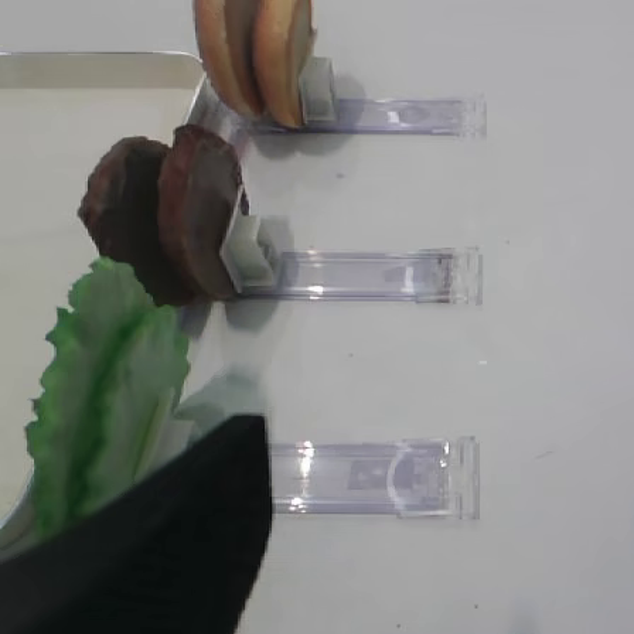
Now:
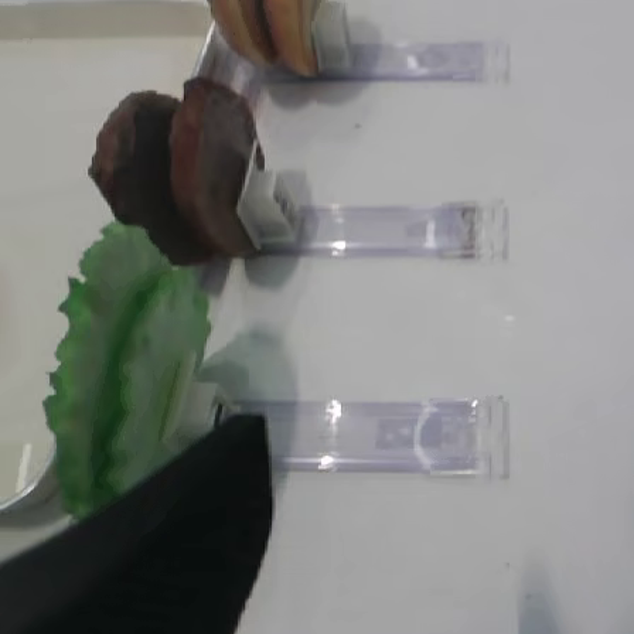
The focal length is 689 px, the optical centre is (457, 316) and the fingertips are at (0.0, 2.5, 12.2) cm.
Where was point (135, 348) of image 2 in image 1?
[116, 380]
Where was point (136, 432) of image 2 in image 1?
[113, 462]
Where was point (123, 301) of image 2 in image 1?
[108, 334]
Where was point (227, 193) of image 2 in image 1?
[212, 235]
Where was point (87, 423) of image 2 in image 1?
[65, 451]
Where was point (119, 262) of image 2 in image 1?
[106, 296]
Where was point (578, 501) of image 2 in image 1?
[549, 541]
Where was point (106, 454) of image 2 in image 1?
[83, 483]
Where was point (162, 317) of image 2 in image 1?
[143, 352]
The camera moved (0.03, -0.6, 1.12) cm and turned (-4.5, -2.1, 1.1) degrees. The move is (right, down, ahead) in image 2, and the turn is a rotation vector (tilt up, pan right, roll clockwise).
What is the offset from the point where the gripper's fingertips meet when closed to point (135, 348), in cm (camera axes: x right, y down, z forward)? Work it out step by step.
In image 1: (116, 380)
Lens distortion: small
With the camera's turn undone = (116, 380) rotated by (4.5, 2.1, -1.1) degrees = (149, 331)
Parallax in y = 331 - 348 = -17 px
Pixels from centre = 331 - 316 = 15 px
Depth = (focal length * move down - pixels from centre * move ahead) / parallax = (689 * (-0.6) - 15 * 1.12) / (-17) = (-413.4 - 16.8) / (-17) = -430.2 / (-17) = 25.3 cm
Right of the camera = (x - centre x) * depth / focal length = (135 - 457) * 25.3 / 689 = -11.8 cm
Down from the camera = (y - centre y) * depth / focal length = (348 - 316) * 25.3 / 689 = 1.2 cm
From the fingertips = (right, down, depth) - fingertips = (-11.8, 1.2, 25.3) - (0.0, 2.5, 12.2) = (-11.8, -1.3, 13.1) cm
Would the fingertips close on that exact spot? no
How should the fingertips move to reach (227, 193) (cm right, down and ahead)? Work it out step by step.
In image 1: (212, 235)
Lens distortion: small
With the camera's turn undone = (212, 235) rotated by (4.5, 2.1, -1.1) degrees = (235, 185)
Parallax in x = 235 - 227 = 8 px, too small to triangulate
Depth ~ 34.4 cm
Right of the camera = (x - centre x) * depth / focal length = (227 - 457) * 34.4 / 689 = -11.5 cm
Down from the camera = (y - centre y) * depth / focal length = (193 - 316) * 34.4 / 689 = -6.1 cm
From the fingertips = (right, down, depth) - fingertips = (-11.5, -6.1, 34.4) - (0.0, 2.5, 12.2) = (-11.5, -8.6, 22.2) cm
Would the fingertips close on that exact spot? no
